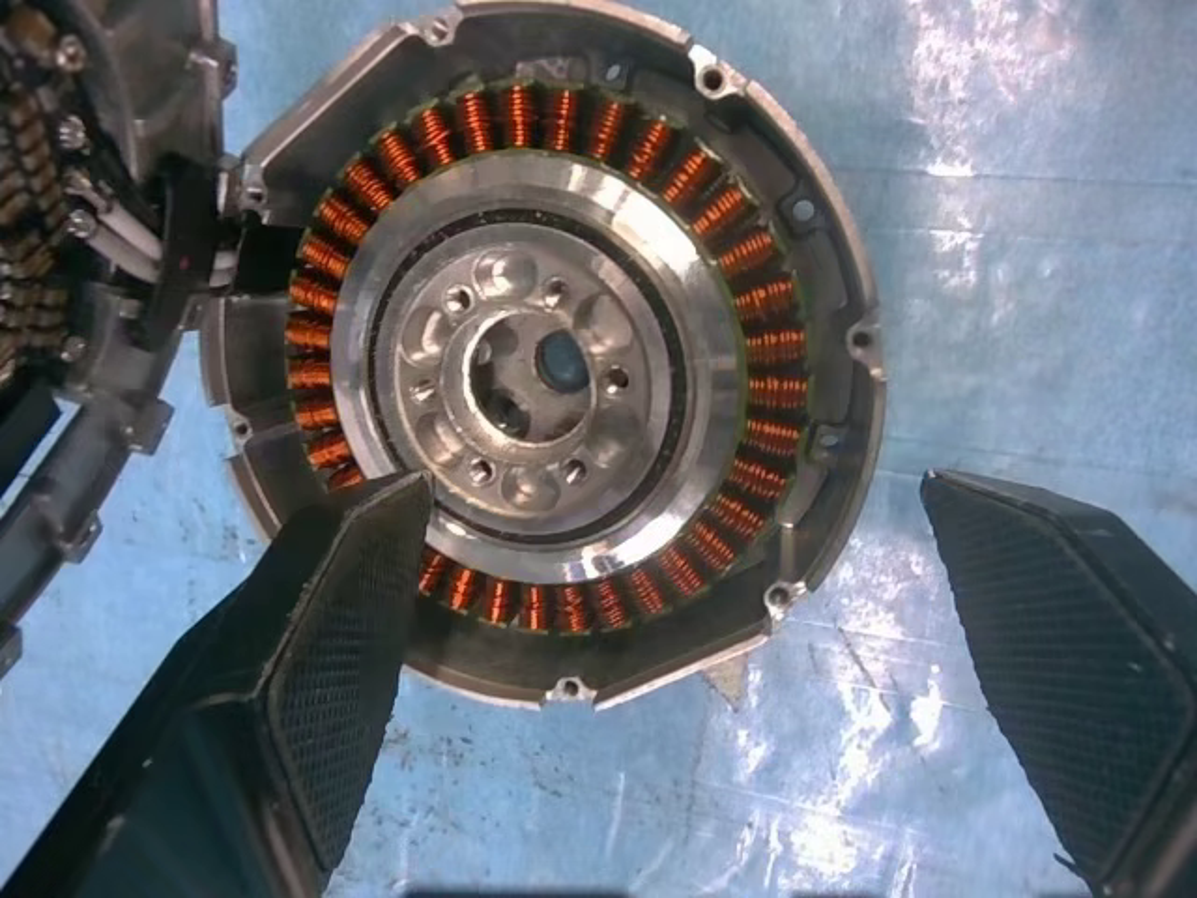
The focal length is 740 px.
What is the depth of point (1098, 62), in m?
0.096
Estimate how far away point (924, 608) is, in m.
0.123
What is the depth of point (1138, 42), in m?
0.094
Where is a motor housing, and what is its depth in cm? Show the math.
Position in the image: (563, 358)
Edge pixels: (303, 99), (799, 596)
Size in the image = √((799 − 303)² + (596 − 99)²) = 702 px
Physical size ≈ 9.2 cm
Depth = focal length × physical size ÷ size in the image = 740 × 9.2 ÷ 702 = 9.7 cm
